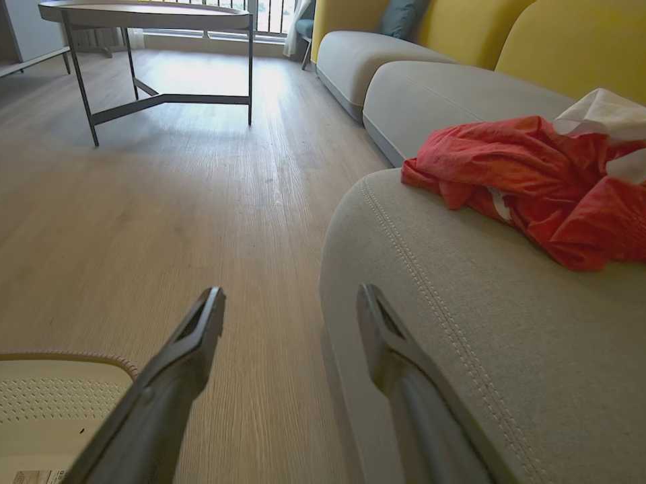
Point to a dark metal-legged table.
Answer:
[150, 16]

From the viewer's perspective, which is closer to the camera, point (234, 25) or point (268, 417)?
point (268, 417)

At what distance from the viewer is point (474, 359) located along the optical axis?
0.838 ft

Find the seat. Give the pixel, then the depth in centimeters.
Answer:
(530, 349), 24.7 centimeters

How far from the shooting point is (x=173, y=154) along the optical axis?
124.8cm

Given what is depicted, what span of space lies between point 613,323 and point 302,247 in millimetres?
687

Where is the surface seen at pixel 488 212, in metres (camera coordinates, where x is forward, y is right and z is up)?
(0.361, 0.168, 0.030)

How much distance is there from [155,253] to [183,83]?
178.0cm

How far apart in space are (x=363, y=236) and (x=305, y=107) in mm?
1698

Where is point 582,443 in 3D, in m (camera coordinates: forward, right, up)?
(0.197, 0.145, -0.113)

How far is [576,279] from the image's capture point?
0.299 metres

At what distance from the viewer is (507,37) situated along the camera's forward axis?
1605 mm

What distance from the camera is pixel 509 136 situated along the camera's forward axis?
0.336m

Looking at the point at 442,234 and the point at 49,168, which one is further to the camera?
the point at 49,168

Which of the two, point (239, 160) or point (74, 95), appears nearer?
point (239, 160)

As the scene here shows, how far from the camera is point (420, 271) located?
1.080ft

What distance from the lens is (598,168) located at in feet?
0.979

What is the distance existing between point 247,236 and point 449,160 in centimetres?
64.1

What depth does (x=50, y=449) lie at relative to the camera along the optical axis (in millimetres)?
408
